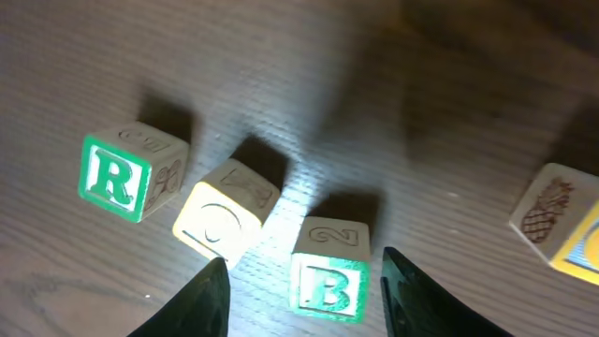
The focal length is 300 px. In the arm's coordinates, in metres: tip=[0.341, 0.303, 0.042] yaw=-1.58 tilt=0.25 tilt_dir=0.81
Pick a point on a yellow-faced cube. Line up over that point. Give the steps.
Yellow-faced cube: pixel (554, 220)
Spot straight below the gripper: (309, 238)
Gap right in the picture ≈ 0.085 m
Gap up in the picture ≈ 0.014 m
Picture right, in the arm's axes = (cos(yaw), sin(yaw)) = (cos(-1.58), sin(-1.58)) = (-0.009, -1.000)
Picture up, in the arm's axes = (-sin(yaw), cos(yaw)) = (1.000, -0.009)
Move = gap right × picture right + gap up × picture up = 0.085 × (-0.009, -1.000) + 0.014 × (1.000, -0.009) = (0.013, -0.085) m
Target = tip + move = (0.341, 0.303) + (0.013, -0.085) = (0.354, 0.218) m
Distance to move = √(0.013² + (-0.085)²) = 0.086 m
Lined up already (within 0.02 m)? 0.086 ≥ 0.02, so no
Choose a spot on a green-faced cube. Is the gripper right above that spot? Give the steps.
Green-faced cube: pixel (134, 159)
Spot straight below the gripper: (309, 238)
Gap right in the picture ≈ -0.066 m
Gap up in the picture ≈ 0.030 m
Picture right, in the arm's axes = (cos(yaw), sin(yaw)) = (cos(-1.58), sin(-1.58)) = (-0.009, -1.000)
Picture up, in the arm's axes = (-sin(yaw), cos(yaw)) = (1.000, -0.009)
Move = gap right × picture right + gap up × picture up = -0.066 × (-0.009, -1.000) + 0.030 × (1.000, -0.009) = (0.031, 0.066) m
Target = tip + move = (0.341, 0.303) + (0.031, 0.066) = (0.372, 0.369) m
Distance to move = √(0.031² + 0.066²) = 0.073 m
Lined up (within 0.02 m)? 0.073 ≥ 0.02, so no
